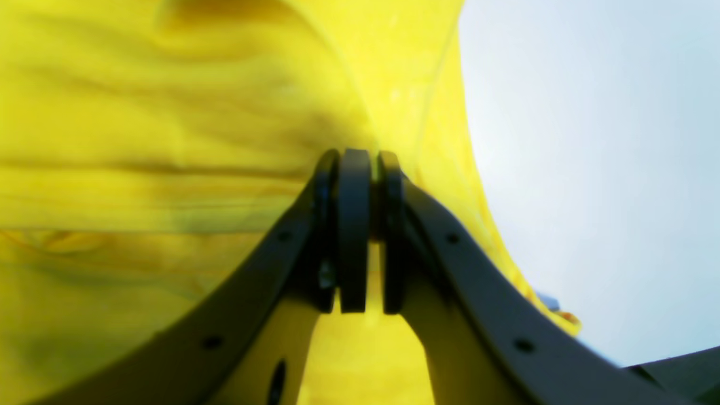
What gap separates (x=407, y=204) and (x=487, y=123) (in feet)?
0.241

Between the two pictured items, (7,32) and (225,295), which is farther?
(7,32)

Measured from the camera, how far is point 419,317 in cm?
8.9

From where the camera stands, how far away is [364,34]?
12.6 cm

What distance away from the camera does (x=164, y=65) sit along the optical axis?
0.407ft

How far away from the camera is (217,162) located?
0.131 m

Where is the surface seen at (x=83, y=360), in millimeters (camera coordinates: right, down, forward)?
(-104, 60, 140)

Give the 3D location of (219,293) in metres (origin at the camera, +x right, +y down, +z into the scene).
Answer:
(-0.026, 0.017, 0.070)

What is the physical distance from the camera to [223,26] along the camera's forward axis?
122 millimetres

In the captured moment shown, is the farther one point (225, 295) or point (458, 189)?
point (458, 189)

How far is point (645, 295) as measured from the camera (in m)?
0.169

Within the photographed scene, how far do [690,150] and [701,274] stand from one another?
6.1cm

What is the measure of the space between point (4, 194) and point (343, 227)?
0.125 metres

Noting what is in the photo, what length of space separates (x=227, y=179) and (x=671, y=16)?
179 mm

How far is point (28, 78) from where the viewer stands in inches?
4.82

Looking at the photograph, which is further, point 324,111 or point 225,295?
point 324,111

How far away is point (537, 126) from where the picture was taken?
148 mm

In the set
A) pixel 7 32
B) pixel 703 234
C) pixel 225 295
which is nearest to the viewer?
pixel 225 295

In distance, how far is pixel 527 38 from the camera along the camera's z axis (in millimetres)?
141

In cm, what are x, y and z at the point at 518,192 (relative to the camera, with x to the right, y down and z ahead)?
(6.6, -0.4, 15.4)

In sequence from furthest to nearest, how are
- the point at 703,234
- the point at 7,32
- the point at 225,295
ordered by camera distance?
the point at 703,234
the point at 7,32
the point at 225,295

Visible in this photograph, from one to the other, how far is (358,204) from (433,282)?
2.6cm

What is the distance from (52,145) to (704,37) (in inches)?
9.64
